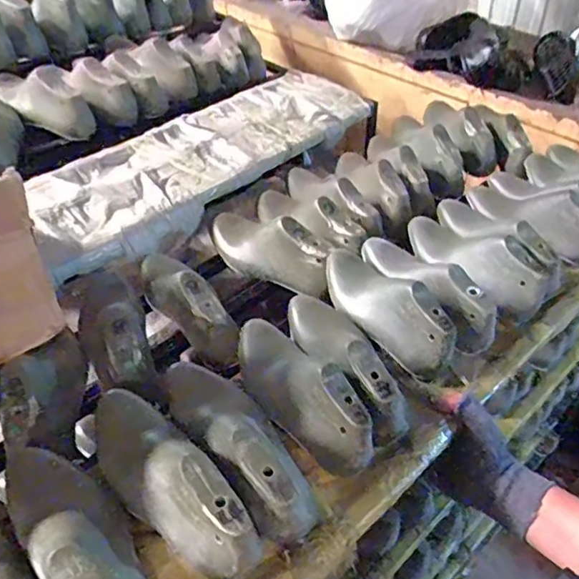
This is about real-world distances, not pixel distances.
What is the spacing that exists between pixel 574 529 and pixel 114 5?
1460 mm

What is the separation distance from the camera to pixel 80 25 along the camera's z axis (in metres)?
1.395

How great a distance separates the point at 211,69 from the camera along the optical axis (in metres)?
1.355

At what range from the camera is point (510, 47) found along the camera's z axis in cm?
162.4

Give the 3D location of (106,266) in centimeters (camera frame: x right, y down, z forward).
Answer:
(-25.6, -2.8, 84.5)

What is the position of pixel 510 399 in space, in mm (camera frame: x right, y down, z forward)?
(362, 179, 870)

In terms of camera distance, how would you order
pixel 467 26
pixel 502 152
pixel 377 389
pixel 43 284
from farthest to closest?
pixel 467 26, pixel 502 152, pixel 43 284, pixel 377 389

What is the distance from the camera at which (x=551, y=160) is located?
101.1cm

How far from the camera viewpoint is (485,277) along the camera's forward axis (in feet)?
2.379

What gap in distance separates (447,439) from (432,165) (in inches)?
26.06

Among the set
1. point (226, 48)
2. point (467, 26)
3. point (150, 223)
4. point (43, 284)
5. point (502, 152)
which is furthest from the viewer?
point (467, 26)

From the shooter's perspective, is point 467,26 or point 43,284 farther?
point 467,26

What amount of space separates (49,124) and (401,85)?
2.984ft

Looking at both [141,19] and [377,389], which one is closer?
[377,389]

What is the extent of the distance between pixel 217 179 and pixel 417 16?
0.990 metres

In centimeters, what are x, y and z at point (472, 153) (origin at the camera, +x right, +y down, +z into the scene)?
(36.2, -26.5, 111.2)

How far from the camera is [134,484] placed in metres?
0.514

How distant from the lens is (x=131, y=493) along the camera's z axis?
0.507 m

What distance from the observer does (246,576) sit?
429 millimetres

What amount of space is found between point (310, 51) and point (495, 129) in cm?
92.1

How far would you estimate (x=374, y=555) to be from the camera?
664 millimetres

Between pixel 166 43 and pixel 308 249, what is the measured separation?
0.773 metres

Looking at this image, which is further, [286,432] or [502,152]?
[502,152]
